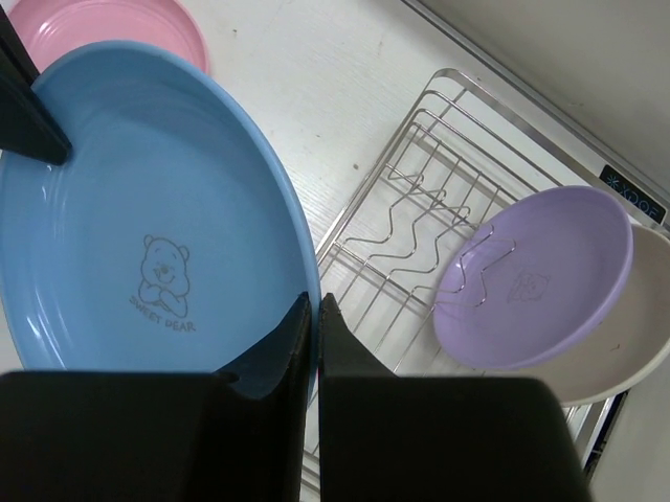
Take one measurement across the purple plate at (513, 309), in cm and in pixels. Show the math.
Actual span ~ 19.1 cm
Edge pixels: (440, 343), (627, 218)
Span in the image = sqrt((627 - 440)**2 + (343 - 218)**2) = 225 px
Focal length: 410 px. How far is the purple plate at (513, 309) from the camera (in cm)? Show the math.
Depth = focal length * actual span / span in the image = 410 * 19.1 / 225 = 34.8 cm
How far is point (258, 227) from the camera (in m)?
0.172
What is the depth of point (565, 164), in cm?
52.5
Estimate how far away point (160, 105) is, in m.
0.174
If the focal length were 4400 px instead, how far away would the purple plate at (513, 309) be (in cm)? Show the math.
Depth = focal length * actual span / span in the image = 4400 * 19.1 / 225 = 373.5 cm
